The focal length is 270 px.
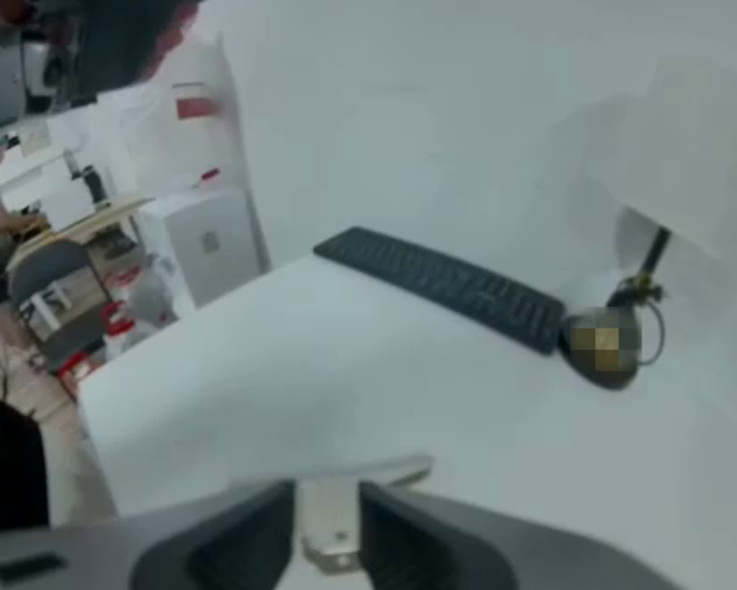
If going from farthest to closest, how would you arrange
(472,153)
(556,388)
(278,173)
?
1. (278,173)
2. (472,153)
3. (556,388)

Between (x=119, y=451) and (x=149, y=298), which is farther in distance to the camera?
(x=149, y=298)

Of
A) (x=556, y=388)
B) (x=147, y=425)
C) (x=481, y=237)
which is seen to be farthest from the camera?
(x=481, y=237)

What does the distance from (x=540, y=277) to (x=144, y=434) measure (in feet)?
1.977

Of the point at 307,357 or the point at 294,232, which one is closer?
the point at 307,357

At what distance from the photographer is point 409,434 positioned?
239 mm

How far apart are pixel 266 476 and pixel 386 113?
58.5 cm

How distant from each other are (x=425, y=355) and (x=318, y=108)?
561mm

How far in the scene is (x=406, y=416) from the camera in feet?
0.840

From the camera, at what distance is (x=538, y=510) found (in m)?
0.180

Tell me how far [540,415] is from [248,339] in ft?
1.221

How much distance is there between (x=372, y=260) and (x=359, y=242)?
0.080 m

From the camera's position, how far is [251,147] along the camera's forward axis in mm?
732

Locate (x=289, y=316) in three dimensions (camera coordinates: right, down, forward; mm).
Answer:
(-113, 29, 379)

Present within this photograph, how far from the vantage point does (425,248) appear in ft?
1.784

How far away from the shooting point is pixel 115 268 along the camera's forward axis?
248.6 cm

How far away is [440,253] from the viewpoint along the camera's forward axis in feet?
1.723

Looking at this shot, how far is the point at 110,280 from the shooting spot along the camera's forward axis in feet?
3.463

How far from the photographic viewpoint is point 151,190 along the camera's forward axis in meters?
0.732

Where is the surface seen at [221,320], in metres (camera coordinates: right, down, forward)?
(-0.217, 0.031, 0.363)

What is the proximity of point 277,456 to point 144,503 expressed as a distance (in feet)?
0.445

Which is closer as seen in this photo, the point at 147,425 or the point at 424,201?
the point at 147,425

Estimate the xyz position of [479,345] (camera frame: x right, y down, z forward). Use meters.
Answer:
(0.151, 0.063, 0.356)
